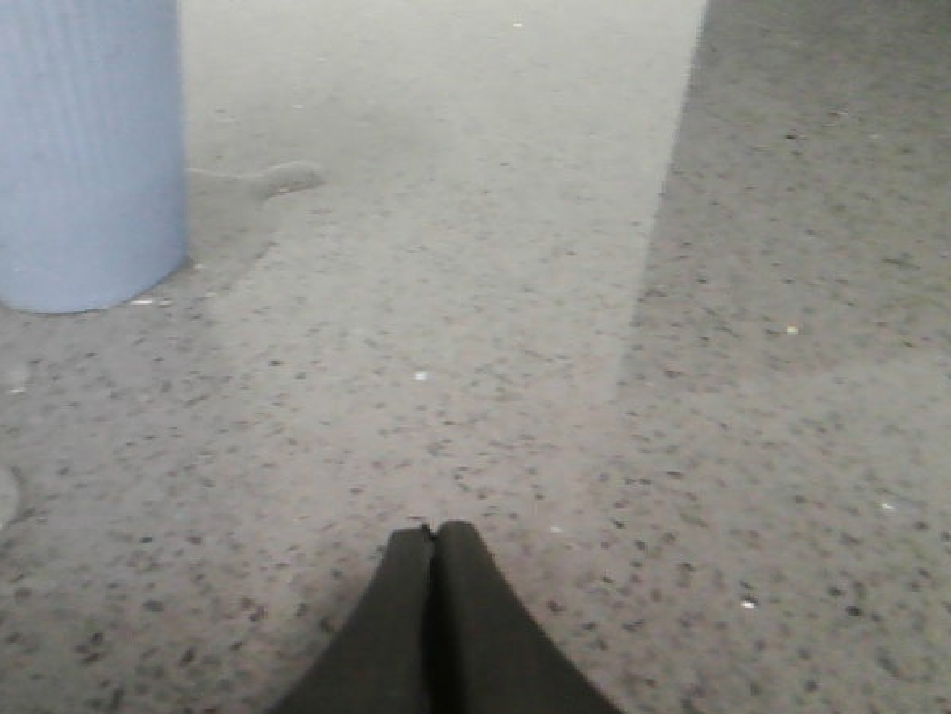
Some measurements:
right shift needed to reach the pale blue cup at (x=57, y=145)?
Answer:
No.
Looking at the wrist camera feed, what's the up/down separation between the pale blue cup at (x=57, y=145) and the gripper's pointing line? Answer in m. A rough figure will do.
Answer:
0.05m up.
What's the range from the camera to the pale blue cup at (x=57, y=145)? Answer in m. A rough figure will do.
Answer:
0.18m.
